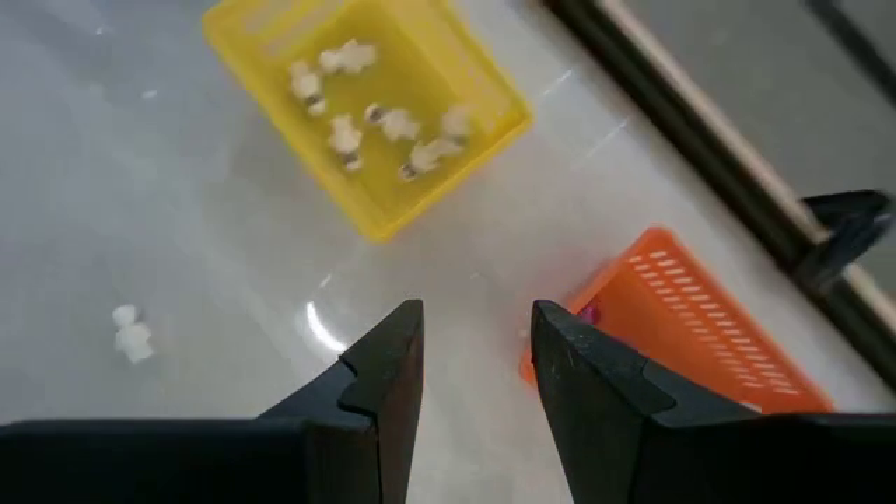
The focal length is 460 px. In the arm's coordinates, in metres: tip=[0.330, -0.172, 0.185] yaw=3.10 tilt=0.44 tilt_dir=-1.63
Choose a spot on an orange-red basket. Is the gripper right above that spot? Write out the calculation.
Orange-red basket: at (654, 301)
Spot straight below the gripper: (460, 302)
Gap right in the image ~ 0.128 m
Gap up in the image ~ 0.000 m
Image right, in the arm's axes = (cos(yaw), sin(yaw)) = (cos(3.10), sin(3.10)) = (-0.999, 0.042)
Image up, in the arm's axes = (-sin(yaw), cos(yaw)) = (-0.042, -0.999)
Move = gap right * image right + gap up * image up = 0.128 * (-0.999, 0.042) + 0.000 * (-0.042, -0.999) = (-0.128, 0.005) m
New position = tip + move = (0.330, -0.172) + (-0.128, 0.005) = (0.202, -0.167) m
Distance to move = sqrt((-0.128)**2 + 0.005**2) = 0.128 m
Lined up (within 0.02 m)? 0.128 >= 0.02, so no
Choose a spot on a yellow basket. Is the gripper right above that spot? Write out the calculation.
Yellow basket: at (434, 72)
Spot straight below the gripper: (460, 302)
Gap right in the image ~ -0.017 m
Gap up in the image ~ 0.146 m
Image right, in the arm's axes = (cos(yaw), sin(yaw)) = (cos(3.10), sin(3.10)) = (-0.999, 0.042)
Image up, in the arm's axes = (-sin(yaw), cos(yaw)) = (-0.042, -0.999)
Move = gap right * image right + gap up * image up = -0.017 * (-0.999, 0.042) + 0.146 * (-0.042, -0.999) = (0.011, -0.147) m
New position = tip + move = (0.330, -0.172) + (0.011, -0.147) = (0.341, -0.319) m
Distance to move = sqrt(0.011**2 + (-0.147)**2) = 0.147 m
Lined up (within 0.02 m)? 0.147 >= 0.02, so no
